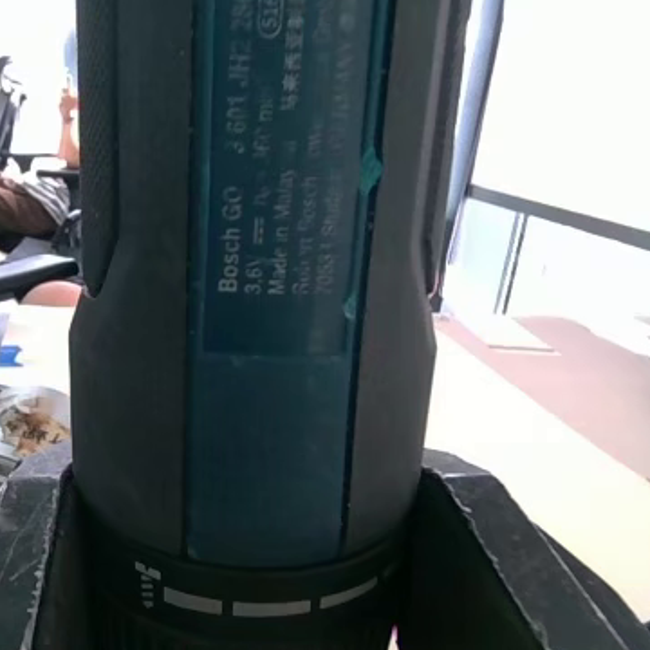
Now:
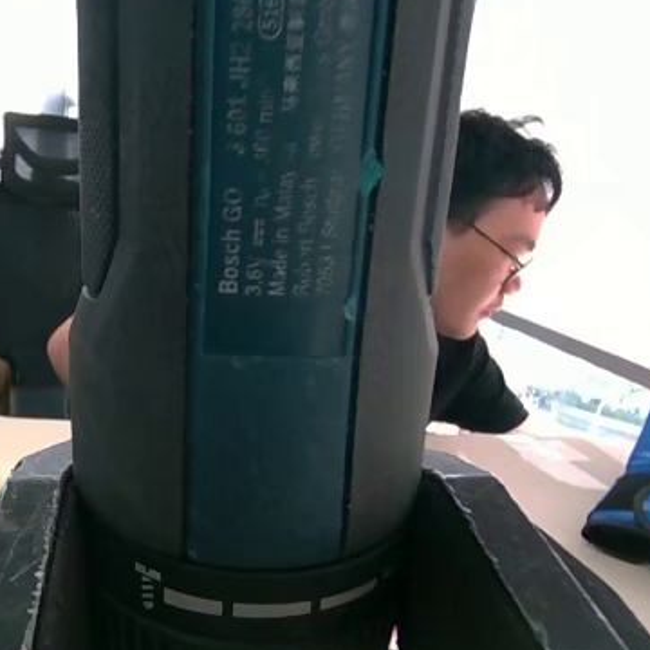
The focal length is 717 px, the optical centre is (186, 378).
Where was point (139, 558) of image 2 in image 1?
on the gripper
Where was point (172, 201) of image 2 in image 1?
on the gripper
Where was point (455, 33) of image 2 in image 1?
on the gripper
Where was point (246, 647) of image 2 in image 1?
on the gripper
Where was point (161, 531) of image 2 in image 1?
on the gripper
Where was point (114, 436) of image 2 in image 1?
on the gripper
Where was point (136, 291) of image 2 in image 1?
on the gripper
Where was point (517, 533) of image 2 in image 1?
on the gripper
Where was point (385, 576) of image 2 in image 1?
on the gripper
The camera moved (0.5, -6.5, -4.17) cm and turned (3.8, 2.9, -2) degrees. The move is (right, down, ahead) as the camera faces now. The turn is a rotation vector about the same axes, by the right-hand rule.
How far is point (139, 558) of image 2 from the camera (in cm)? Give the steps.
In image 1: it moves with the camera, so can't triangulate
Depth ~ 7.2 cm
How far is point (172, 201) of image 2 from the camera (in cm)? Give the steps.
In image 1: it moves with the camera, so can't triangulate
Depth ~ 6.1 cm
